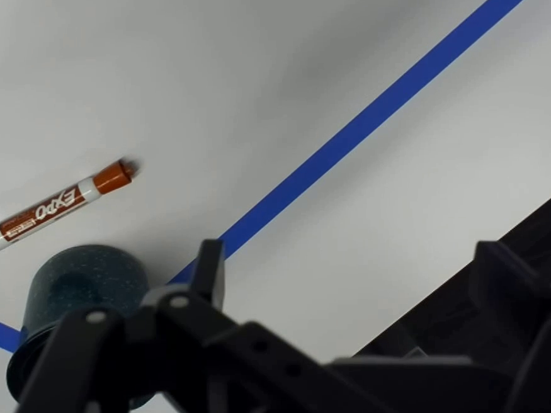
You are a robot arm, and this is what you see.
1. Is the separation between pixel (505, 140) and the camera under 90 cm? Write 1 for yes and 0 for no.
1
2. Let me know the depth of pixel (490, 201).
50.8 cm
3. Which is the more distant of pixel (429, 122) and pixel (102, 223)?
pixel (429, 122)
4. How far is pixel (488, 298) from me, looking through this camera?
15.0 cm
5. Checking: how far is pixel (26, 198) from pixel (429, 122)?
34.4 cm
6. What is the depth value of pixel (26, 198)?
33.9 cm
